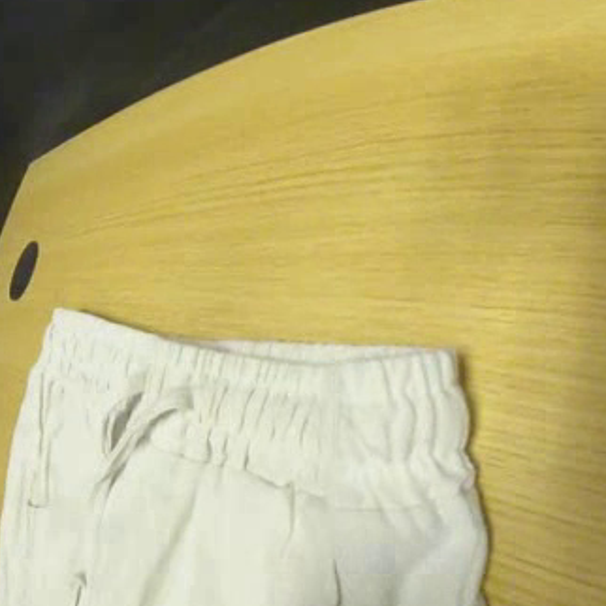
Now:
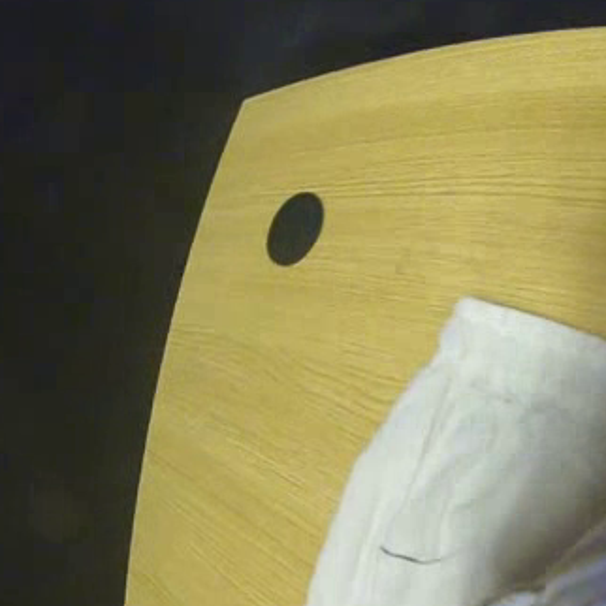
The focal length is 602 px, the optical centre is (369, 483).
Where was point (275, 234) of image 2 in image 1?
[15, 275]
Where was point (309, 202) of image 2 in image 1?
[34, 248]
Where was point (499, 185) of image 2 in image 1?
[115, 217]
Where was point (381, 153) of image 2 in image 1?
[75, 202]
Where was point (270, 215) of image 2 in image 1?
[16, 260]
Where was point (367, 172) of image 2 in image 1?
[66, 218]
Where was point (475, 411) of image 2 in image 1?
[63, 389]
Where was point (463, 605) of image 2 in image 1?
[54, 539]
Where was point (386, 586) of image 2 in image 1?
[27, 533]
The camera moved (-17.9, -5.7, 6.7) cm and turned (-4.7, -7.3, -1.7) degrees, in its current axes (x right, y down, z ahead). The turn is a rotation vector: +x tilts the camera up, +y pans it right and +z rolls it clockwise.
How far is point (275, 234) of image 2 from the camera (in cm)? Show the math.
Match in image 1: (15, 275)
Lens distortion: too large to triangulate
Estimated depth ≈ 38.8 cm
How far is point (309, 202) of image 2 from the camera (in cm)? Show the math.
Match in image 1: (34, 248)
Lens distortion: too large to triangulate
Estimated depth ≈ 36.3 cm
